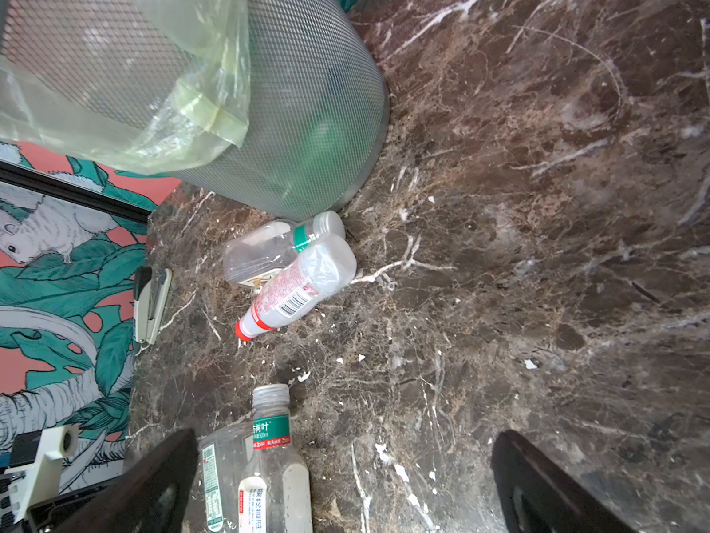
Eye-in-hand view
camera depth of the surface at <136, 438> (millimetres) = 578
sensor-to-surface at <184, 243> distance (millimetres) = 626
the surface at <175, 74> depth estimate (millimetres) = 180
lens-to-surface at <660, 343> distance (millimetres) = 185
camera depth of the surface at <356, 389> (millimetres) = 301
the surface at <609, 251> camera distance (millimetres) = 209
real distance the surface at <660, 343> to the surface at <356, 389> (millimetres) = 228
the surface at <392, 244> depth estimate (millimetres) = 312
